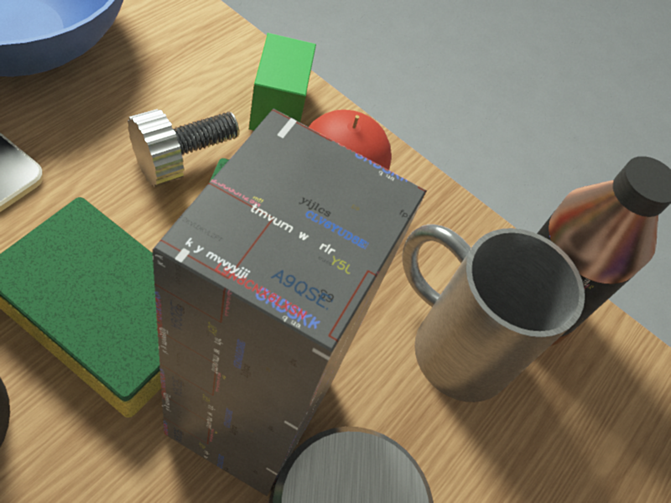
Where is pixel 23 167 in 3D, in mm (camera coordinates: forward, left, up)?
(450, 204, 55)

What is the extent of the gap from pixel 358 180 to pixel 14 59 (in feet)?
0.988

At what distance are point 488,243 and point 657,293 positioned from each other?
1.510 meters

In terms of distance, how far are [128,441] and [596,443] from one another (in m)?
0.283

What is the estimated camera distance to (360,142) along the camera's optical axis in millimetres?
450

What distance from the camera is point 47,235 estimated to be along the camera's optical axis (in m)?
0.399

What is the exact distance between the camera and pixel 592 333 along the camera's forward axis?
1.558 ft

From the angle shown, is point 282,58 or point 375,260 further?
point 282,58

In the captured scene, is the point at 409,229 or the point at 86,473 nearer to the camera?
the point at 86,473

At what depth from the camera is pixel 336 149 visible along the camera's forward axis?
0.846ft

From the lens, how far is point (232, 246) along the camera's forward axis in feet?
0.745

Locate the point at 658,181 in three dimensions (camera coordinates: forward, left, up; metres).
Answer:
(0.355, -0.167, 0.036)

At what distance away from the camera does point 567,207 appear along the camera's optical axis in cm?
38.9

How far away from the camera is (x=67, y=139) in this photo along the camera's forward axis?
1.569ft

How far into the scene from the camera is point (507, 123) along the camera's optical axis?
1933 millimetres

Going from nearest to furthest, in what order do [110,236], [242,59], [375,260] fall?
[375,260] → [110,236] → [242,59]

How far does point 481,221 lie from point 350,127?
0.128 metres

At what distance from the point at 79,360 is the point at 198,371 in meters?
0.113

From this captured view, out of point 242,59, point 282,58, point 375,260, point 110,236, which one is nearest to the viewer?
point 375,260

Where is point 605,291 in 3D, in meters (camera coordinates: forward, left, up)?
(0.397, -0.156, -0.023)

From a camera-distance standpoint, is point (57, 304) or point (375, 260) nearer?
point (375, 260)

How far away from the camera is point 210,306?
23.2 centimetres

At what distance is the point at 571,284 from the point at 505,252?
4.2cm
